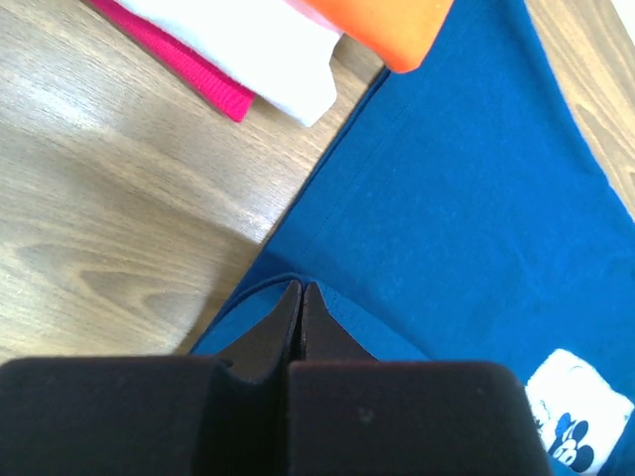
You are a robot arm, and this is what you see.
* **the spot at pixel (348,76) depth value:** 196 mm.
* **the spot at pixel (456,168) depth value:** 238 mm.
* **the spot at pixel (172,160) depth value:** 168 mm.
* **the spot at pixel (107,240) depth value:** 164 mm.
